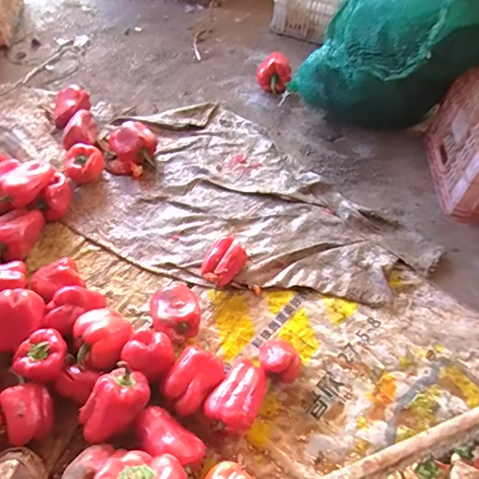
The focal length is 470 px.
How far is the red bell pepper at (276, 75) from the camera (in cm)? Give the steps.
Edges: (273, 51), (273, 93)
True size ≈ 12.6 cm
Size in pixels = 93 - 51 = 42 px
Depth = focal length · true size / size in pixels = 470 · 12.6 / 42 = 141.0 cm
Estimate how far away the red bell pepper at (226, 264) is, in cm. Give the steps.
Edges: (239, 242), (206, 280)
True size ≈ 10.4 cm
Size in pixels = √((239 - 206)² + (280 - 242)²) = 50 px
Depth = focal length · true size / size in pixels = 470 · 10.4 / 50 = 97.8 cm
